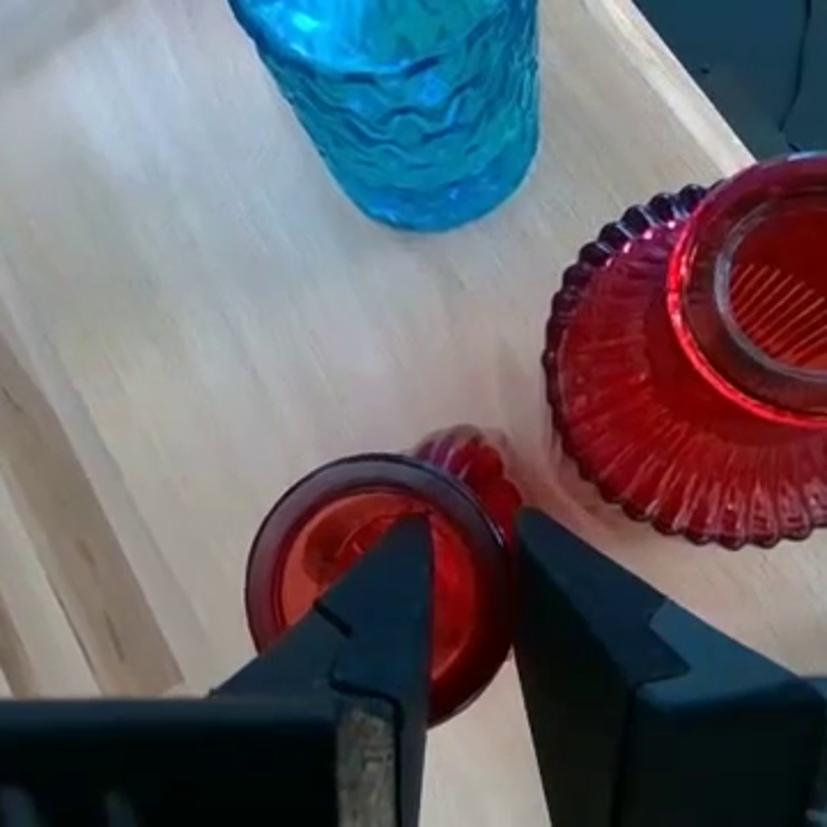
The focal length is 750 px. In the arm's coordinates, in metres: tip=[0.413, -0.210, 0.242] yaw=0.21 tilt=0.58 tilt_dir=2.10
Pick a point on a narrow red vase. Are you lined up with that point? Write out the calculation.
Narrow red vase: at (458, 607)
Going straight down, the gripper lands at: (469, 541)
Offset right in the picture ~ -0.001 m
Offset up in the picture ~ -0.009 m
Picture right, in the arm's axes = (cos(yaw), sin(yaw)) = (cos(0.21), sin(0.21)) = (0.978, 0.208)
Picture up, in the arm's axes = (-sin(yaw), cos(yaw)) = (-0.208, 0.978)
Move = offset right * picture right + offset up * picture up = -0.001 * (0.978, 0.208) + (-0.009) * (-0.208, 0.978) = (0.001, -0.009) m
New position = tip + move = (0.413, -0.210) + (0.001, -0.009) = (0.414, -0.219) m
Length of the move = sqrt(0.001**2 + (-0.009)**2) = 0.009 m
Lined up (within 0.02 m)? 0.009 < 0.02, so yes
